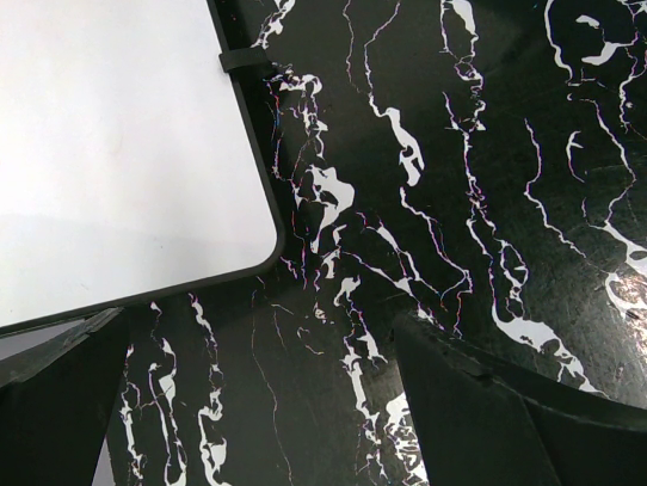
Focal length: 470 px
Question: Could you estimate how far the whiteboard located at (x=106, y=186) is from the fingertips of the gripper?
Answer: approx. 17cm

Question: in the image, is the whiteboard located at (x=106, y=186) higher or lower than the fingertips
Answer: higher

